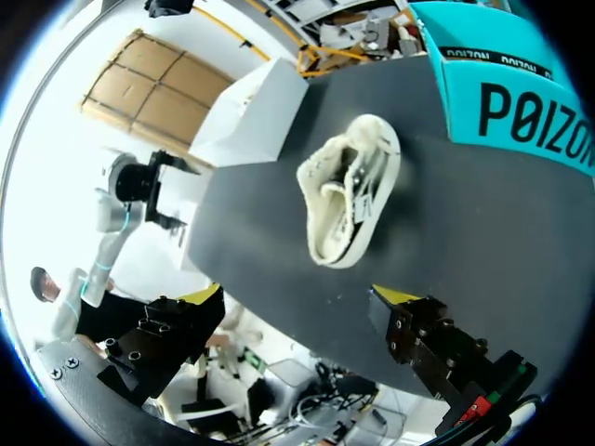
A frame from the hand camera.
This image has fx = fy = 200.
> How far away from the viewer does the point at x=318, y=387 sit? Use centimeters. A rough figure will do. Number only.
77
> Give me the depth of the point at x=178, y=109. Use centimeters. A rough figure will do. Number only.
109
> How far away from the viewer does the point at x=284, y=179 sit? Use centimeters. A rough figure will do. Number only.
45
